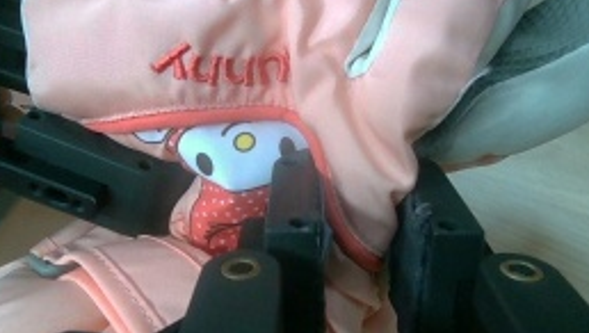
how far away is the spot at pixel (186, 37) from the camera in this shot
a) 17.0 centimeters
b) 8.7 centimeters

b) 8.7 centimeters

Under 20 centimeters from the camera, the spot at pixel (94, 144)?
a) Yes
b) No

a) Yes

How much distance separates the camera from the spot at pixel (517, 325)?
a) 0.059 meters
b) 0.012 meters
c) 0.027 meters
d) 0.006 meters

a) 0.059 meters

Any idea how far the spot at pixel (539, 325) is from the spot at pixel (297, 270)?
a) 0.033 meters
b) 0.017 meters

a) 0.033 meters

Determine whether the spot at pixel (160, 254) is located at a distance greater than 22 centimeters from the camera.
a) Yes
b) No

b) No

